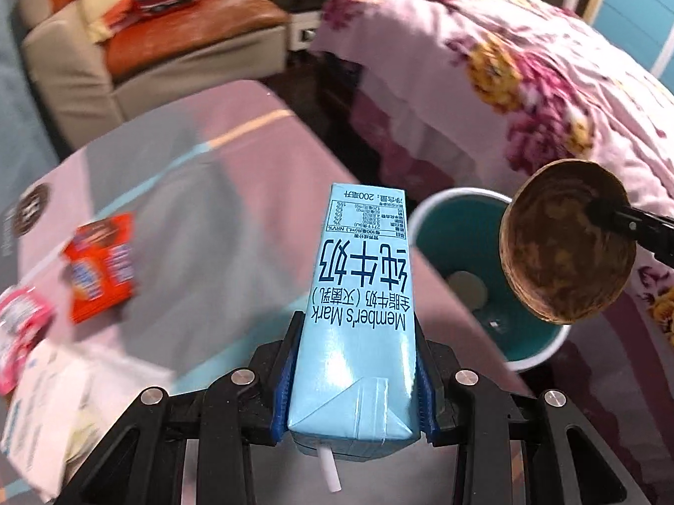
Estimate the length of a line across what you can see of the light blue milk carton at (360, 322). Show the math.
True size ≈ 3.6 cm
Opposite edges: (304, 320), (414, 325)
Size in the image = √((414 - 304)² + (325 - 320)²) = 110 px
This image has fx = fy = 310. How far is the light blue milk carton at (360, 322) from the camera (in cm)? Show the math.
Depth = focal length · true size / size in the image = 310 · 3.6 / 110 = 10.1 cm
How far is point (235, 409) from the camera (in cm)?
6.4
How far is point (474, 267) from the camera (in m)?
0.482
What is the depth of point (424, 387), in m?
0.078
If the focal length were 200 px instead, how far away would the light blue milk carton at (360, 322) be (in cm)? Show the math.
Depth = focal length · true size / size in the image = 200 · 3.6 / 110 = 6.5 cm
